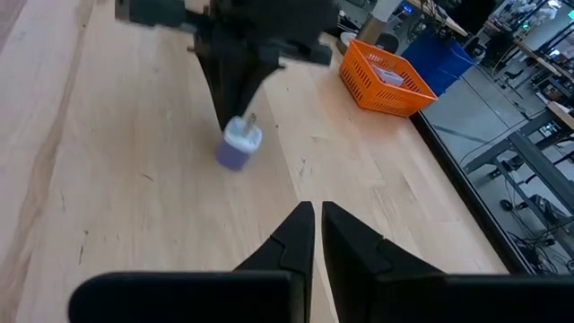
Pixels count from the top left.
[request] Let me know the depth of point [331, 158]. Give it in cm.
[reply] 34.3 centimetres
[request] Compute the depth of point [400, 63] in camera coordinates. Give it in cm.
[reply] 54.0 centimetres
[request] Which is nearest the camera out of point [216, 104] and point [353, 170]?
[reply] point [216, 104]
